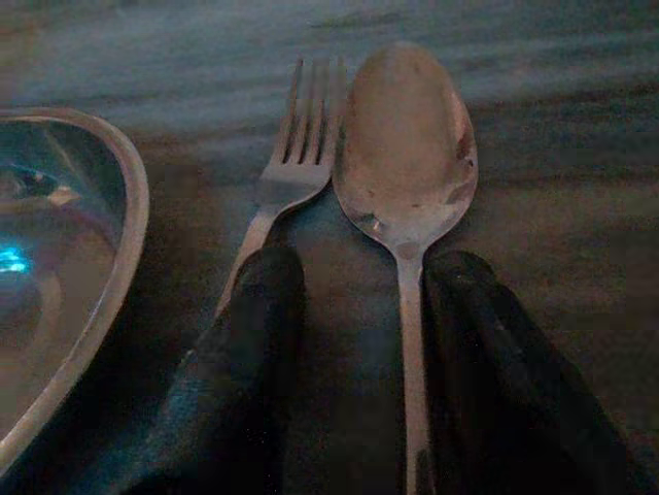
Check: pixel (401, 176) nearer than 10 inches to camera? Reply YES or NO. YES
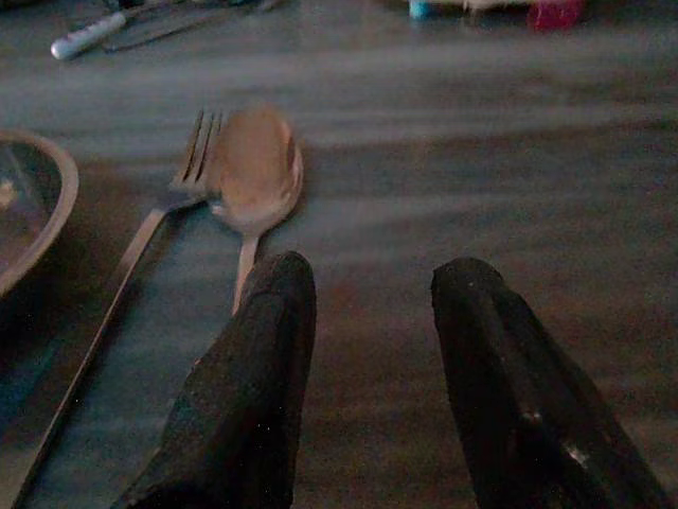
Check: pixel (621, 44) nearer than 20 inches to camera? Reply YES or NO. YES
